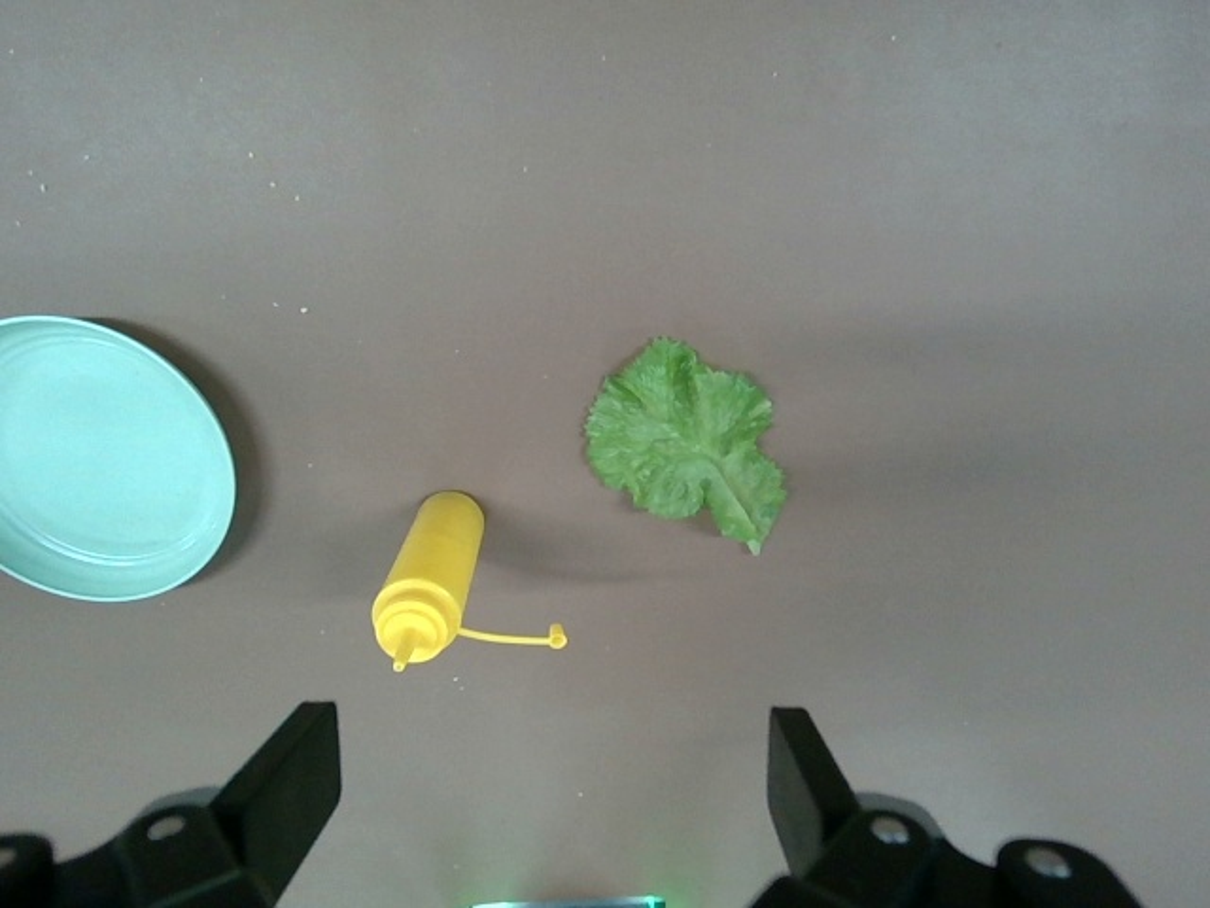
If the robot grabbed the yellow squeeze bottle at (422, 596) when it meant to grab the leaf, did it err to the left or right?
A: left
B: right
A

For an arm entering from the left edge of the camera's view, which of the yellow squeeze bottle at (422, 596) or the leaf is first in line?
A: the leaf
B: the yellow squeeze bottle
B

